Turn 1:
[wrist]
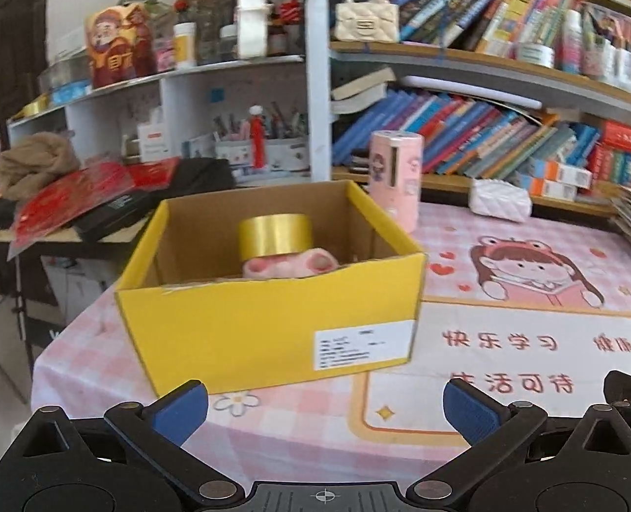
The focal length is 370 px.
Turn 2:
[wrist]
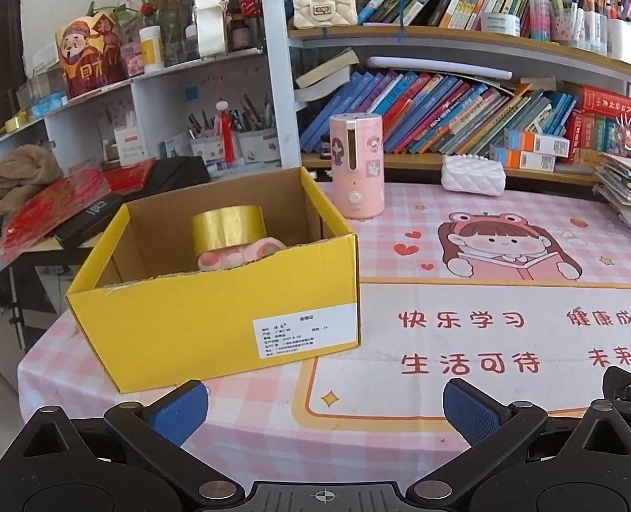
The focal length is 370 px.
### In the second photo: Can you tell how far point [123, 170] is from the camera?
83 cm

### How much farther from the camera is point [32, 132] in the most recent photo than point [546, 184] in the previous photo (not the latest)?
32 cm

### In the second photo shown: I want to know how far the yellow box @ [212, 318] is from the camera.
28 cm

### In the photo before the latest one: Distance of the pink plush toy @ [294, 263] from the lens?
39 cm

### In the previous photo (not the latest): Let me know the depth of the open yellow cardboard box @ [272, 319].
28 cm

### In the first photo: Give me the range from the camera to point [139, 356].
27 cm

